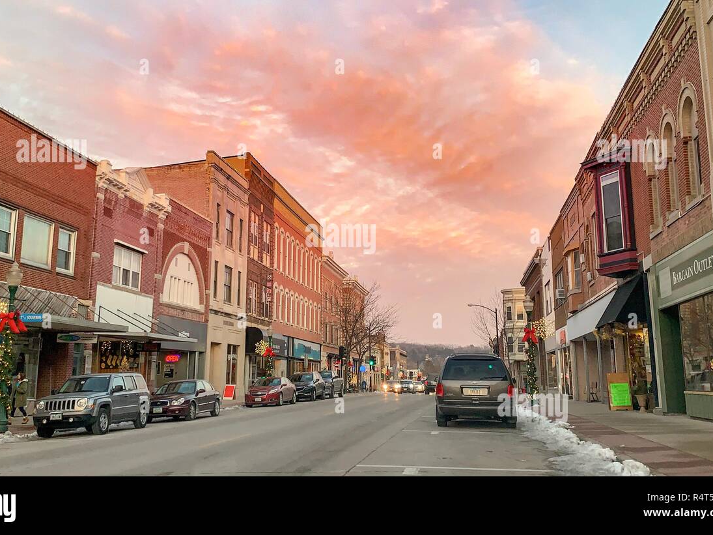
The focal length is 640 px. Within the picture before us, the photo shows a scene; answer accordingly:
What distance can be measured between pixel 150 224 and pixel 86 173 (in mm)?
5597

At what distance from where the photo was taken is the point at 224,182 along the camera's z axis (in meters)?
39.8

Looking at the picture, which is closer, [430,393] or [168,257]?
[168,257]

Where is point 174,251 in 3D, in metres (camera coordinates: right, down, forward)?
(-9.60, -0.86, 33.46)

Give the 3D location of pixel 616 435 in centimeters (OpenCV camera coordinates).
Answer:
(563, 364, 1402)

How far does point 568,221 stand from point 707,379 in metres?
20.8

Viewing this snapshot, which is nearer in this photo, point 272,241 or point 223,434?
point 223,434

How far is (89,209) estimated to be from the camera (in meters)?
26.2

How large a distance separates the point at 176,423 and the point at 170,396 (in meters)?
1.60

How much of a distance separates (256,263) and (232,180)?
712cm

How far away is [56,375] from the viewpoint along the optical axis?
2399 centimetres

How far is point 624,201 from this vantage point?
22.8 meters

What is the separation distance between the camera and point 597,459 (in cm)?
1060

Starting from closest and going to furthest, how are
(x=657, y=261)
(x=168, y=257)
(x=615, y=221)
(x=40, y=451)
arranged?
(x=40, y=451)
(x=657, y=261)
(x=615, y=221)
(x=168, y=257)

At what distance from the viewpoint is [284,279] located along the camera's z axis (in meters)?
52.0

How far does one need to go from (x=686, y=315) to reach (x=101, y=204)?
22301mm

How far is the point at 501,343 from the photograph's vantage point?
7382 centimetres

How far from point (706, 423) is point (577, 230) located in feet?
61.5

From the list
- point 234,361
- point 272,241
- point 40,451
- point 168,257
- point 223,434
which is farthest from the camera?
point 272,241

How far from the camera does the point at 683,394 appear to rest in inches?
759

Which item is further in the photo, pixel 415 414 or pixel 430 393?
pixel 430 393

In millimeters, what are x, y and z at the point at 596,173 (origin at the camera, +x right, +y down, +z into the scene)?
(9070, -3578, 24486)
